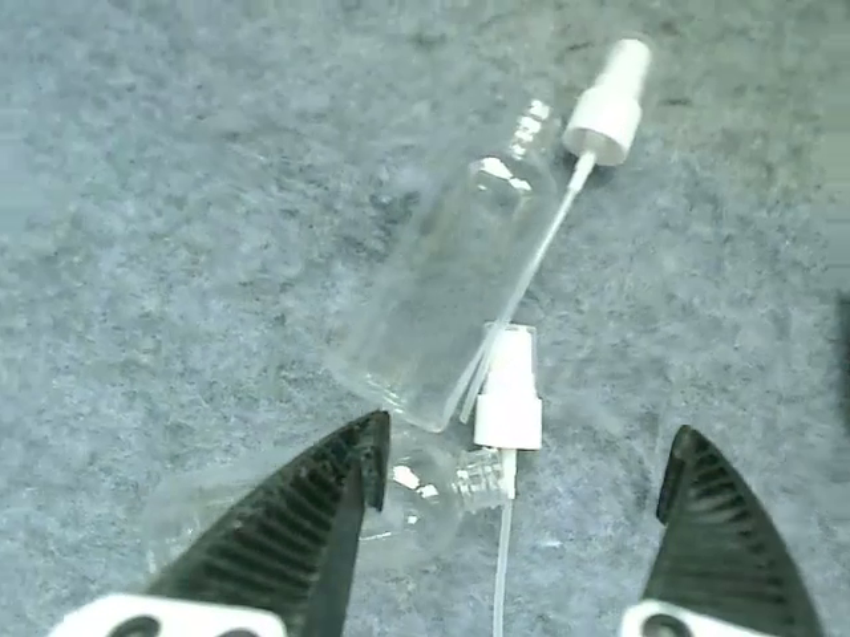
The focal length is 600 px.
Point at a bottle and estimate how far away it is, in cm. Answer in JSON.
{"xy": [461, 264], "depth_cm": 21.8}
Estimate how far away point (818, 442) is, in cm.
20.9
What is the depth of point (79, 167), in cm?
22.6
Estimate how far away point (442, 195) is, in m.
0.220
